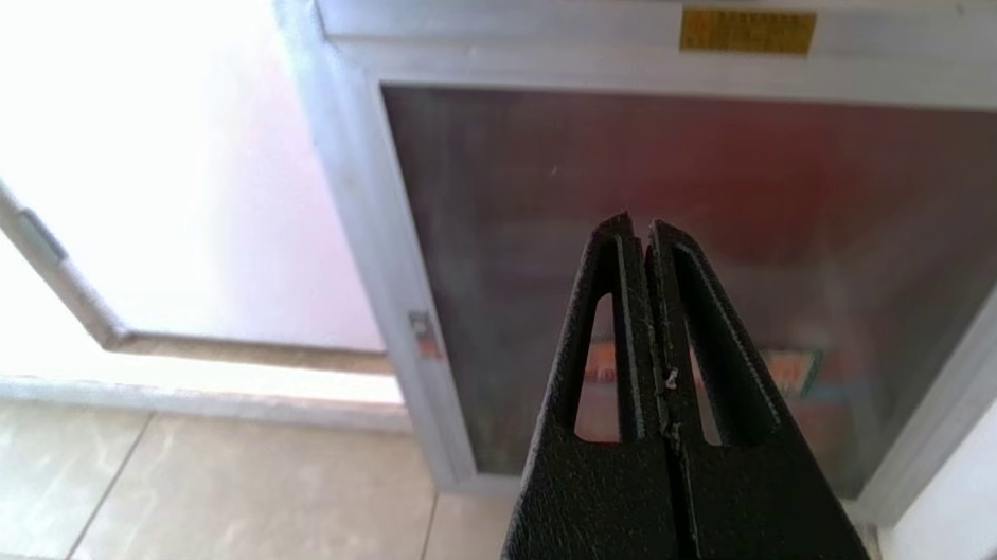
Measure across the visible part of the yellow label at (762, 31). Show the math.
Real size ≈ 9.1 cm
Edge pixels: (682, 28), (813, 33)
Size in pixels = sqrt((813 - 682)^2 + (33 - 28)^2) = 131 px
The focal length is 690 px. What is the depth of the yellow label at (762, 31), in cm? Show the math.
Depth = focal length * real size / size in pixels = 690 * 9.1 / 131 = 47.9 cm
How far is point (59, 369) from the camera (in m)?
1.282
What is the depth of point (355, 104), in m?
0.560
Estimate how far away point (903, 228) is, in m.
0.605
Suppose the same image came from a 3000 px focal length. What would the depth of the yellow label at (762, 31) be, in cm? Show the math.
Depth = focal length * real size / size in pixels = 3000 * 9.1 / 131 = 208.4 cm
